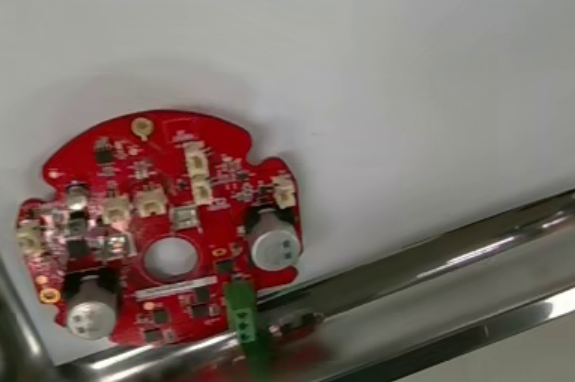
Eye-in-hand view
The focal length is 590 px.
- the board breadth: 9.0 centimeters.
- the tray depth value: 22.3 centimeters.
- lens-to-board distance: 19.6 centimeters.
